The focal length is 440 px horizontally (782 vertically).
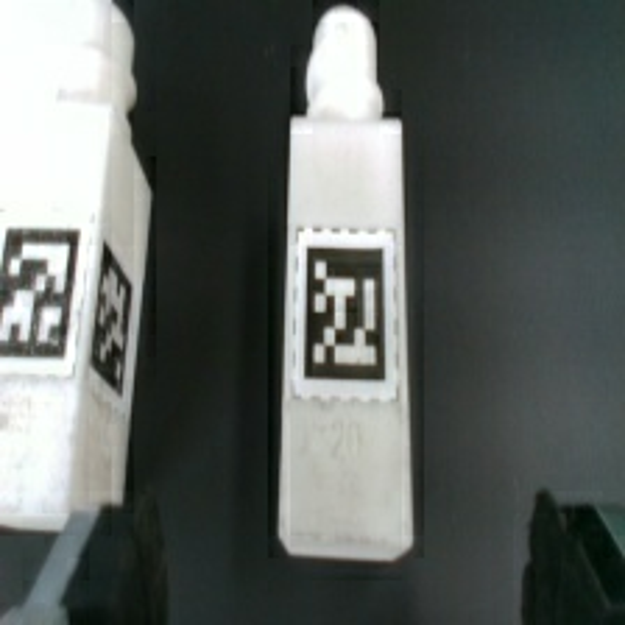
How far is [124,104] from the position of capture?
0.138m

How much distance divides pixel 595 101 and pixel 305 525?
137 millimetres

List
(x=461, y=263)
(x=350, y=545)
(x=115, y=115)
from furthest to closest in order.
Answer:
(x=461, y=263) → (x=115, y=115) → (x=350, y=545)

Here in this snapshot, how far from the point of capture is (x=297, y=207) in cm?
11.7

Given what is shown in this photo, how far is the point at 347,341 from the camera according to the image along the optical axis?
109 mm

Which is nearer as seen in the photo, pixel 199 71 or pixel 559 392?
pixel 559 392

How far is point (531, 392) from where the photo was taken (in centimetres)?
13.7

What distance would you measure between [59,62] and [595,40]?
0.183 meters

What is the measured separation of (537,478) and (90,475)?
124mm

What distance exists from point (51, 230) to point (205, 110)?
0.059 metres

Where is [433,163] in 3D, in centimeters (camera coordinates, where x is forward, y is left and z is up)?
(15.4, -4.1, 2.8)

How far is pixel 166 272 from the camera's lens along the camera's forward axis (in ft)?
0.478

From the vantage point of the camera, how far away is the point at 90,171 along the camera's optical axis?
0.119 meters

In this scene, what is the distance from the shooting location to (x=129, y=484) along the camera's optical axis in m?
0.131

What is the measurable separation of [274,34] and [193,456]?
0.300ft

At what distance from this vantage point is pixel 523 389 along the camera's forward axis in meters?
0.137

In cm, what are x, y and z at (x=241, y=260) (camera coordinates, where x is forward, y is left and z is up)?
(14.7, 2.5, 0.9)

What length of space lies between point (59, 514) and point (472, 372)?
115 millimetres

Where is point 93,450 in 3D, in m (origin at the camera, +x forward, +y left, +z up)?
(0.113, 0.057, -0.020)

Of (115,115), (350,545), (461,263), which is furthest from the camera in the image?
(461,263)

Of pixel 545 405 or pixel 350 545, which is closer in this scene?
pixel 350 545

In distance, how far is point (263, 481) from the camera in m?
0.131

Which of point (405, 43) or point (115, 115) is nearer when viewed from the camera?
point (115, 115)
